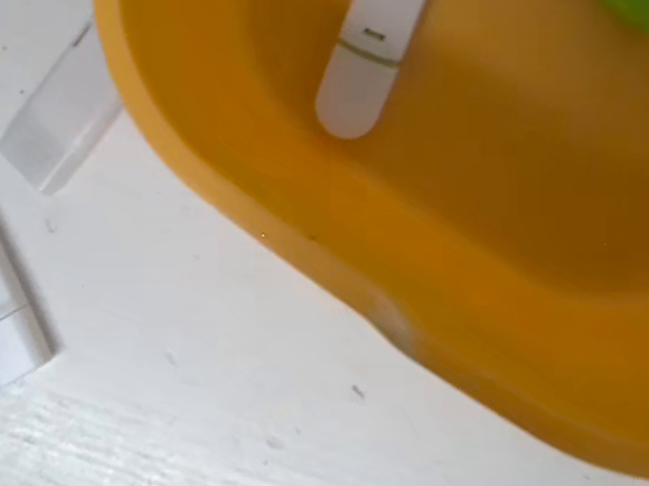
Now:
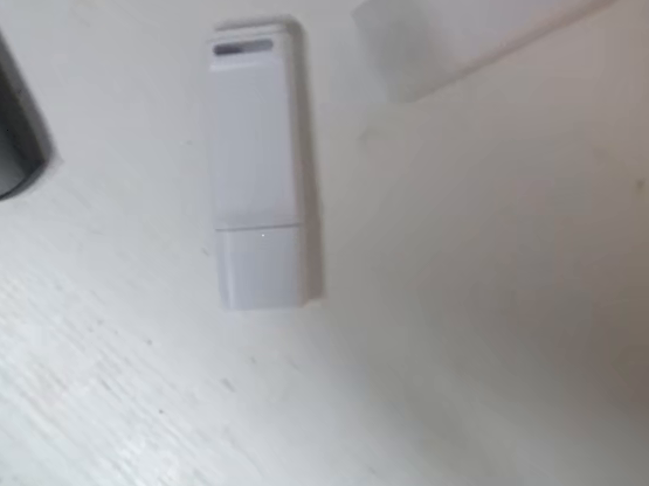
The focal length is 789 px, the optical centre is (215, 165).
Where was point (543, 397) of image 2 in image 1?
[232, 350]
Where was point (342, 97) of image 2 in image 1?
[20, 203]
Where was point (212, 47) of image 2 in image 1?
out of view
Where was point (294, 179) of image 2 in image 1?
[5, 277]
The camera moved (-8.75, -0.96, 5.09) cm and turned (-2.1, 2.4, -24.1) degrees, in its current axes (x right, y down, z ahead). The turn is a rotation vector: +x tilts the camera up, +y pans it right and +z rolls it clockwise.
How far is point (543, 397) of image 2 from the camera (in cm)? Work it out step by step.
Match in image 1: (232, 350)
Lens distortion: small, but non-square pixels can throw off triangulation
Depth: about 15.9 cm
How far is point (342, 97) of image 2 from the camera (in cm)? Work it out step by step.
Match in image 1: (20, 203)
Lens distortion: small
Corrected for the turn = (20, 203) rotated by (2.1, -2.4, 24.1) degrees = (-7, 84)
Disparity in x = -7 - 342 = -349 px
Pixels from centre = -7 - 215 = -222 px
Depth = (focal length * move right - pixels from centre * move ahead) / disparity = (789 * (-8.75) - (-222) * 5.09) / (-349) = (-6903.75 - (-1129.98)) / (-349) = -5773.77 / (-349) = 16.5 cm
